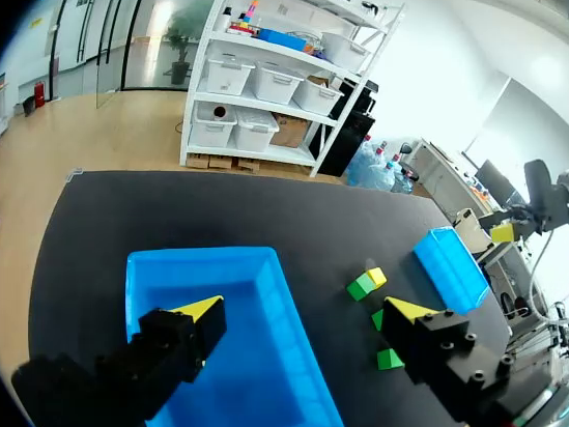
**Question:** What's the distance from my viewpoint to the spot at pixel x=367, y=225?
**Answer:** approx. 47.6 cm

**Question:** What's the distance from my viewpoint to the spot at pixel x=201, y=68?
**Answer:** approx. 102.0 cm

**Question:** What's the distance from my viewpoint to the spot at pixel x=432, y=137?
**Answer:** approx. 243.3 cm

